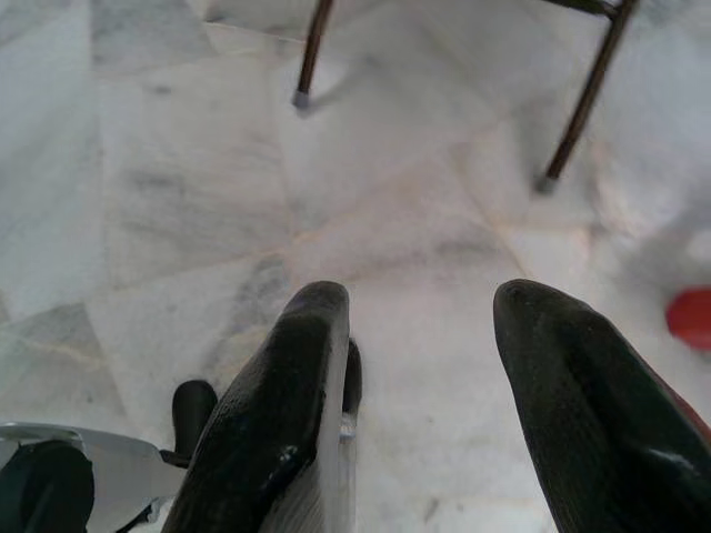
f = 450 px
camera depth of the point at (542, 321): 7.7 cm
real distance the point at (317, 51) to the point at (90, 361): 60.5 cm
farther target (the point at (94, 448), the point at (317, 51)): the point at (317, 51)
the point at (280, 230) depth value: 71.0 cm
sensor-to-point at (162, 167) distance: 76.2 cm
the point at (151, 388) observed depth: 68.7 cm
